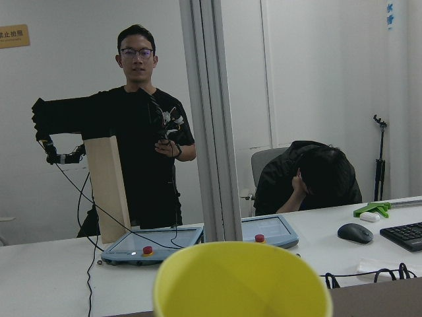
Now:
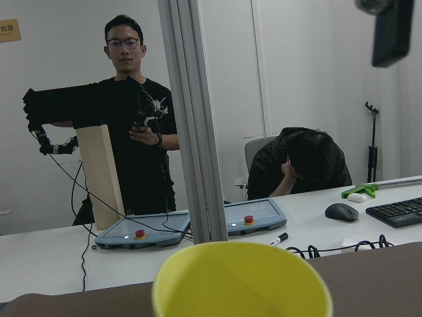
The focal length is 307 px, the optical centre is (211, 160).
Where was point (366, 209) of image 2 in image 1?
[380, 230]
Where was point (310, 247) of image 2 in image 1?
[327, 275]
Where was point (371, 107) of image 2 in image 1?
[379, 120]
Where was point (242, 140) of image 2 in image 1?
[249, 151]
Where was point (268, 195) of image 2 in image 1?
[277, 210]
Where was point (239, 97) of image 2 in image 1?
[246, 107]
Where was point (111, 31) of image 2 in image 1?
[125, 40]
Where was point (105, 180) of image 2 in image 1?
[113, 193]
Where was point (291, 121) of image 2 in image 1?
[297, 133]
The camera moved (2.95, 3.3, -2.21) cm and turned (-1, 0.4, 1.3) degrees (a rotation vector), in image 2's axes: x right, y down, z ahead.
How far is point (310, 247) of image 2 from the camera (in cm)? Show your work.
Same point in image 1: (327, 275)
Lens distortion: small
Without the rotation = (327, 275) rotated by (1, -0.4, -1.3) degrees = (326, 266)
Parallax in y = 266 - 247 = 19 px
Pixels from centre = 266 - 160 = 106 px
Depth = (focal length * move down - pixels from centre * move ahead) / parallax = (307 * 3.3 - 106 * (-2.21)) / 19 = (1013.1 - (-234.26)) / 19 = 1247.36 / 19 = 65.7 cm
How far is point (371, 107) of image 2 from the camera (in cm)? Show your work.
Same point in image 1: (379, 120)
Lens distortion: small
Without the rotation = (379, 120) rotated by (1, -0.4, -1.3) degrees = (376, 111)
Parallax in x = 376 - 371 = 5 px, too small to triangulate
Depth ~ 245.1 cm
